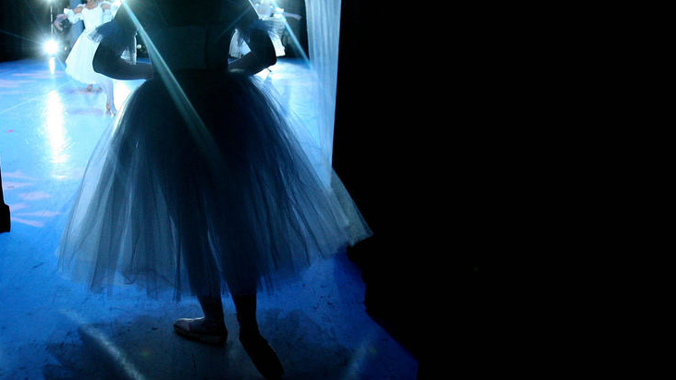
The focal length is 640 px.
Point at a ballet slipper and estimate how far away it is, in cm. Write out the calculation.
Pixel: (202, 332)
Endpoints: (175, 324), (227, 338)
Size in the image = √((227 - 175)² + (338 - 324)²) = 54 px
True size ≈ 21.4 cm
Distance from the camera = focal length · true size / size in the image = 640 · 21.4 / 54 = 253.6 cm
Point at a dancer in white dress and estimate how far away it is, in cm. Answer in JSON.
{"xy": [198, 157], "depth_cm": 225.1}
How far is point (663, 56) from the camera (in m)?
1.33
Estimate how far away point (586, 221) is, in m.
1.47
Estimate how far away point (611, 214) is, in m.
1.42
